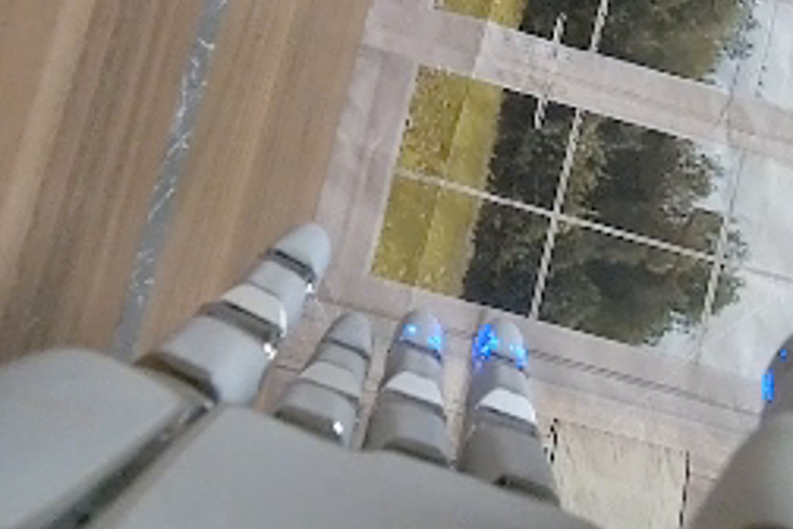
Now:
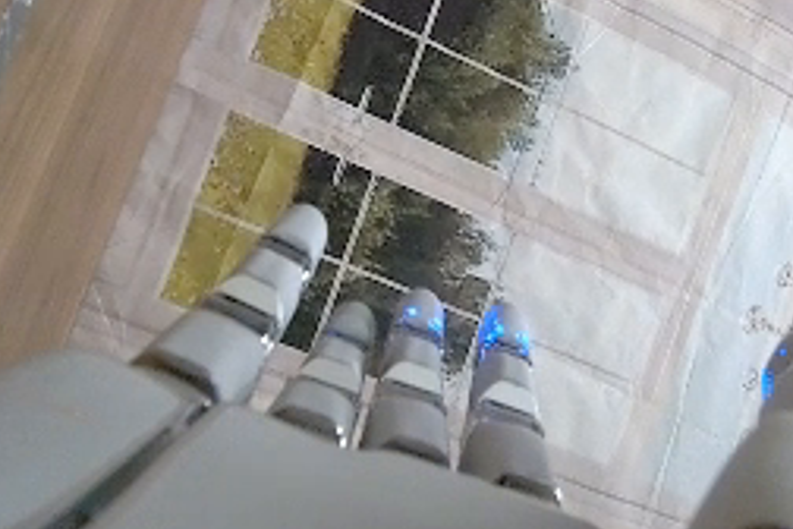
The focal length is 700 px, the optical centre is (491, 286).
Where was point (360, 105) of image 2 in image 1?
[553, 37]
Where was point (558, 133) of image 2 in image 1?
[781, 32]
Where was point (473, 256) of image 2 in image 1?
[699, 186]
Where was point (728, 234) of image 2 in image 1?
out of view
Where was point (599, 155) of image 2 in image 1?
out of view
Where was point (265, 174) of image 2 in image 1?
[463, 127]
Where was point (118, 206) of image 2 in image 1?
[319, 179]
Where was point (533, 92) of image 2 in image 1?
out of view
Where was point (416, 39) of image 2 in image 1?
out of view
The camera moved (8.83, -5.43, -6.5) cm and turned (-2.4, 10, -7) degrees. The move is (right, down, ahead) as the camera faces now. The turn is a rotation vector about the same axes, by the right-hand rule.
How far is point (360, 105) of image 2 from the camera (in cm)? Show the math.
Same point in image 1: (553, 37)
Lens distortion: small, but non-square pixels can throw off triangulation
Estimated depth: about 59.2 cm
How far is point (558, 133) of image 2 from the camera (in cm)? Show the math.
Same point in image 1: (781, 32)
Lens distortion: small, but non-square pixels can throw off triangulation
Estimated depth: about 62.8 cm
